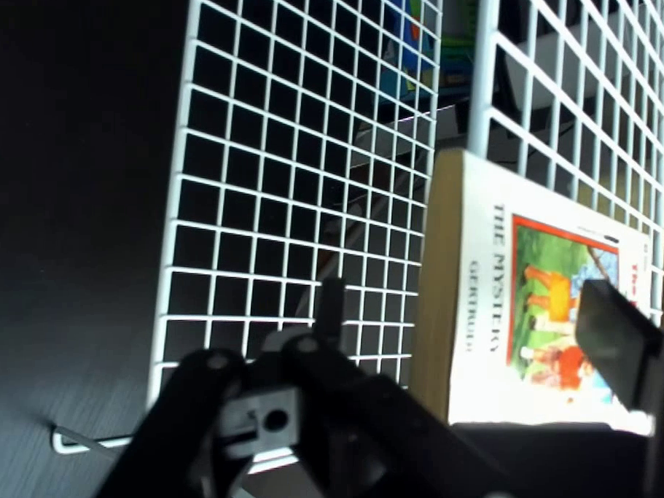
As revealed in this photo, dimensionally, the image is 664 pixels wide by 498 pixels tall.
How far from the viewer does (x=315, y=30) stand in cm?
64.8

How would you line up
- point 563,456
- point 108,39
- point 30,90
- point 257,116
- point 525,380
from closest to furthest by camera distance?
point 563,456
point 525,380
point 30,90
point 108,39
point 257,116

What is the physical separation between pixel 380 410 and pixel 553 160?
0.162m

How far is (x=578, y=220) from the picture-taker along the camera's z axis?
7.87 inches

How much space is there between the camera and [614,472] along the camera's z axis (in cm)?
8.3

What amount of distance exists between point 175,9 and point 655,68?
420 mm

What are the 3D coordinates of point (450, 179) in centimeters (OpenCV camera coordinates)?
(3.2, -1.9, 14.5)

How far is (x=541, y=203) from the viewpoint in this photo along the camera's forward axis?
176mm

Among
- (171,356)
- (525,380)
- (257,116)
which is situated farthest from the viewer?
(257,116)

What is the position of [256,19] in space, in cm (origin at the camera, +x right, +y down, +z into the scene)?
(-8.2, -25.2, 59.0)

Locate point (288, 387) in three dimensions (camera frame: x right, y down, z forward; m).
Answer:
(-0.009, 0.029, 0.114)

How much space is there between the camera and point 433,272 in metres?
0.145

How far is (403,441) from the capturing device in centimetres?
8.3

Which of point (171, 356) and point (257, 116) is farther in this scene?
point (257, 116)

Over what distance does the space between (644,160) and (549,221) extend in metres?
0.179

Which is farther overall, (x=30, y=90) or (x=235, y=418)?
(x=30, y=90)

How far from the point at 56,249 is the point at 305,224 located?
0.268 meters

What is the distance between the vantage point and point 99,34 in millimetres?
470

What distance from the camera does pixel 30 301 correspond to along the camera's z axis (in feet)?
1.412

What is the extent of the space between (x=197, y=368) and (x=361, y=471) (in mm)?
39

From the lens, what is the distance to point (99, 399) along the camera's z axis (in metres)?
0.468

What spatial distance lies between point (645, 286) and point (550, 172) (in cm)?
9.7
